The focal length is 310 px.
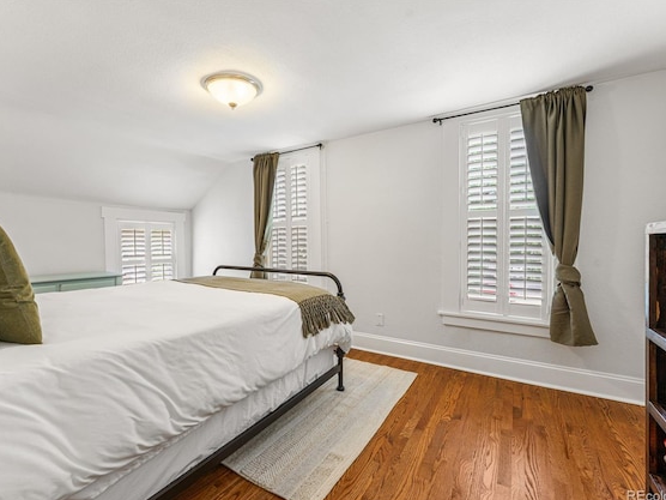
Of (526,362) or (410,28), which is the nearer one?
(410,28)

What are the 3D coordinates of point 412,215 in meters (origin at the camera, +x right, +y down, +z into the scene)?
(0.79, -0.35, 3.16)

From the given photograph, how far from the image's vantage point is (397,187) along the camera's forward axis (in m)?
3.24

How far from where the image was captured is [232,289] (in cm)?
227

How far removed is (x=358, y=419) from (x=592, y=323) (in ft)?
6.32

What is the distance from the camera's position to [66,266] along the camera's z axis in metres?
3.66

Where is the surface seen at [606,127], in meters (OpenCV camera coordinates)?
(2.02, -0.90, 2.39)

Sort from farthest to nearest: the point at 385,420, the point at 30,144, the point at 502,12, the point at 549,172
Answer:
the point at 30,144, the point at 549,172, the point at 385,420, the point at 502,12

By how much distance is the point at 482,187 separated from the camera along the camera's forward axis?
2.80m

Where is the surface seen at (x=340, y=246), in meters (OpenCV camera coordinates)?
(0.08, -0.04, 3.60)

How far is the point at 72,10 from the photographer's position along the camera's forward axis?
4.97 ft

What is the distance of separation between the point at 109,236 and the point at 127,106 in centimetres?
216

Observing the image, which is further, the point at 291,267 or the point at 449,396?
the point at 291,267

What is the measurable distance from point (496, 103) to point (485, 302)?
5.60 feet

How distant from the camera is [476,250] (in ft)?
9.33

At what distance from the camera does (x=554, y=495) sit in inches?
58.1

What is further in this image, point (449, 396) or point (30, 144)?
point (30, 144)

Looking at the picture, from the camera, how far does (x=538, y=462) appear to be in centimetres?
170

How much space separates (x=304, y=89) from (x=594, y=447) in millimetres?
2972

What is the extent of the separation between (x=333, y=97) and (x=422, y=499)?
2.67 m

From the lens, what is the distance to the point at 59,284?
3.26 metres

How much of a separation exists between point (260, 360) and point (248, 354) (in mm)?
88

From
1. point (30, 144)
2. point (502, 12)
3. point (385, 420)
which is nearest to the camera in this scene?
point (502, 12)
